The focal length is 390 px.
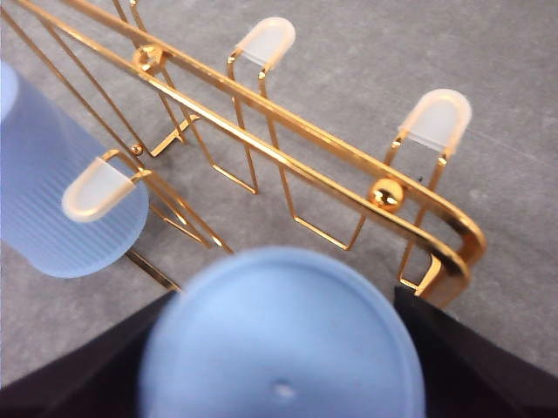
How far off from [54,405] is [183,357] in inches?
1.04

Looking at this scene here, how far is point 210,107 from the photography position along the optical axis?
0.343 m

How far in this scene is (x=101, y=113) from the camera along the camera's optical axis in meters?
0.351

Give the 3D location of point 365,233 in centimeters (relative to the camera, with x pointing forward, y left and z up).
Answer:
(27.9, -5.6, -1.8)

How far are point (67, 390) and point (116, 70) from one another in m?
0.367

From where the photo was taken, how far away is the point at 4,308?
28.3cm

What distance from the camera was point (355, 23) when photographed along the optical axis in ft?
1.210

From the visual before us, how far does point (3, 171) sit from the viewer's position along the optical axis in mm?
171

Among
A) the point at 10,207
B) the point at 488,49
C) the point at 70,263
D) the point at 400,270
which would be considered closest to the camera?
the point at 10,207

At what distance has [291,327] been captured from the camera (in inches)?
3.41

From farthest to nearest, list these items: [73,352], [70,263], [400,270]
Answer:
[400,270]
[70,263]
[73,352]

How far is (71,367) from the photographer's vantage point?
0.257 ft

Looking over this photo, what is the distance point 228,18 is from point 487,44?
239mm

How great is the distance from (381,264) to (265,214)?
0.297 ft

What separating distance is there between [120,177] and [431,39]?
0.309 meters

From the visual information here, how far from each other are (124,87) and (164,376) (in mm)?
338

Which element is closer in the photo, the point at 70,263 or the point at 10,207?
the point at 10,207

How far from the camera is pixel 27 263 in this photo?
29.7 cm

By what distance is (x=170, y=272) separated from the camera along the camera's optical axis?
0.924 ft

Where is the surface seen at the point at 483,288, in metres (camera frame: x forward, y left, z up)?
(0.254, -0.126, -0.052)

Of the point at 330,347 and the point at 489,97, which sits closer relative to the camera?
the point at 330,347

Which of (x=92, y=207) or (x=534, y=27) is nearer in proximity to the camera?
(x=92, y=207)

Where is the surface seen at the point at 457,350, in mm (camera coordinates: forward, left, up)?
(84, -36, -30)
